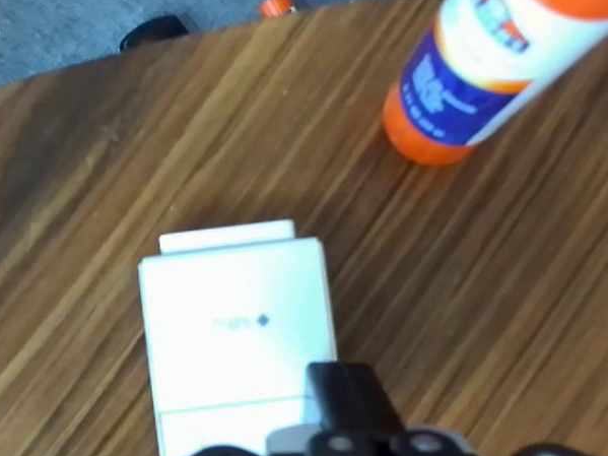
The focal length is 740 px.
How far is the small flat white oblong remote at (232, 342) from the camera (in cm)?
17.9
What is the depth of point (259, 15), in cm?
66.5
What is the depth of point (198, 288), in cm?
18.2
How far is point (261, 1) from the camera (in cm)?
66.8
